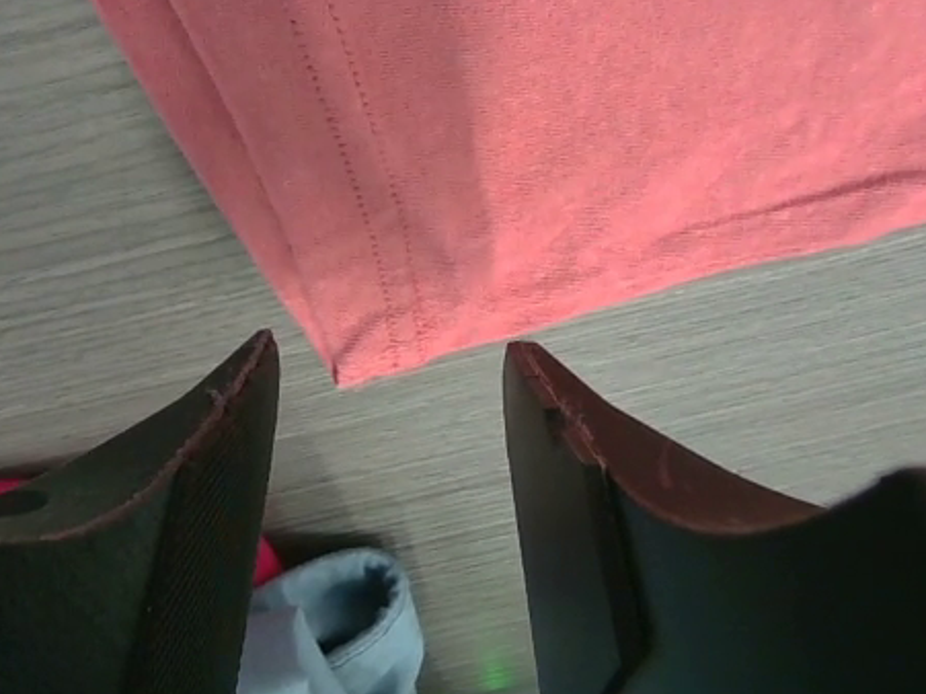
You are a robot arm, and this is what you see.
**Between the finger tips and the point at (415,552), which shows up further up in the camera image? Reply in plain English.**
In the camera image, the finger tips appear further up.

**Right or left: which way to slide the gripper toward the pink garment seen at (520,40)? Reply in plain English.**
Relative to my fingers, the pink garment seen at (520,40) is on my right.

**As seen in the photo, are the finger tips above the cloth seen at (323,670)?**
Yes.

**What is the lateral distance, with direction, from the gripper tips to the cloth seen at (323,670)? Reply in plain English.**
I need to move sideways to line up with the cloth seen at (323,670), and the move is 2.0 cm left.

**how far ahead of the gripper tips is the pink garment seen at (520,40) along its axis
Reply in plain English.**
Depth-wise, along the approach, the pink garment seen at (520,40) lies in front of the fingers by 2.9 cm.

